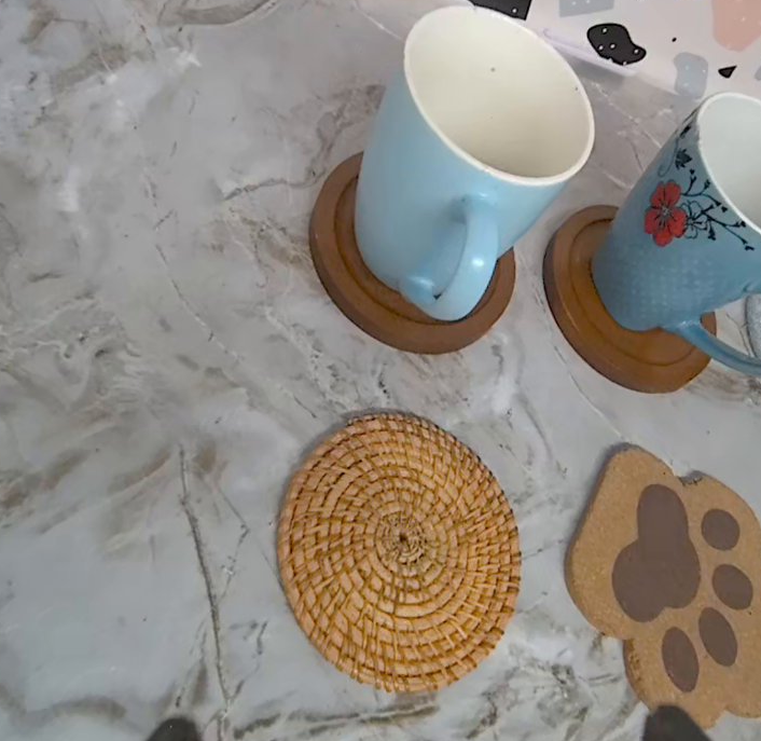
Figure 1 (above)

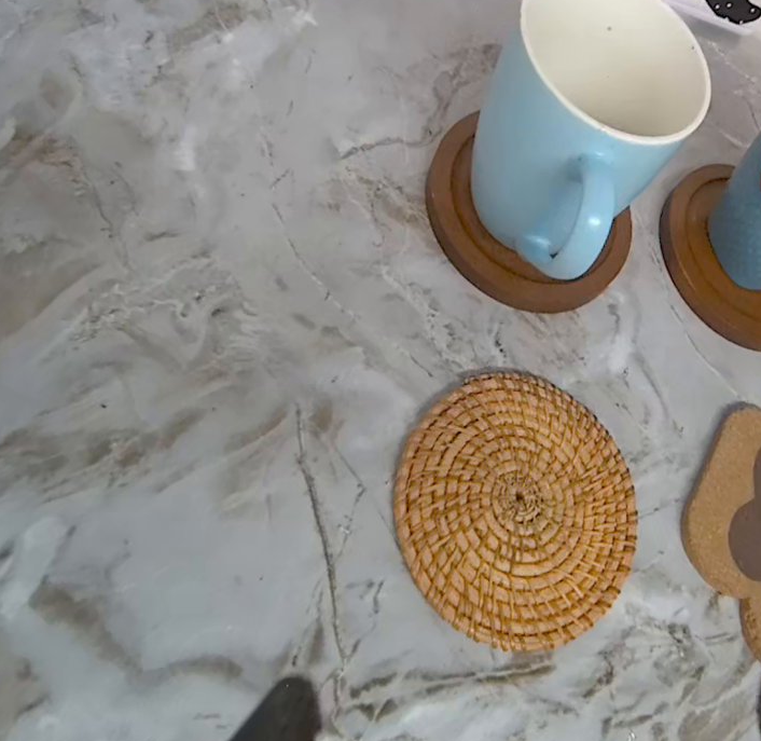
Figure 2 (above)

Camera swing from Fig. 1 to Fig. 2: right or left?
left
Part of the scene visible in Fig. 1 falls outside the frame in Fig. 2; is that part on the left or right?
right
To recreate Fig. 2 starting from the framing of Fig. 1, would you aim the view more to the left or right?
left
